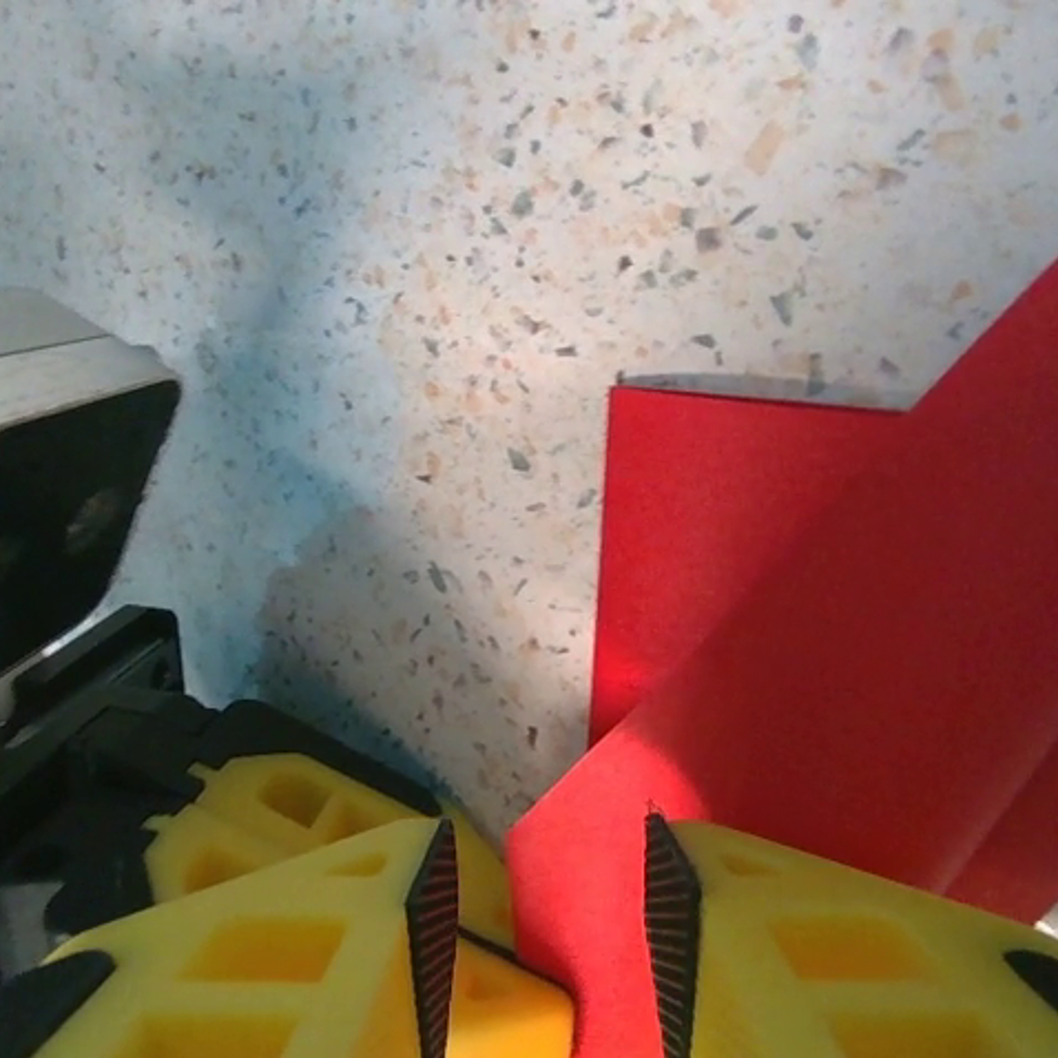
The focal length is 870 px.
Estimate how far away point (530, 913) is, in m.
0.121
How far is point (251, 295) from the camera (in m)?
0.159
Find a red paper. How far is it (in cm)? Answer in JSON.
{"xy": [950, 596], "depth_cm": 8.7}
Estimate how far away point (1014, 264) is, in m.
0.083
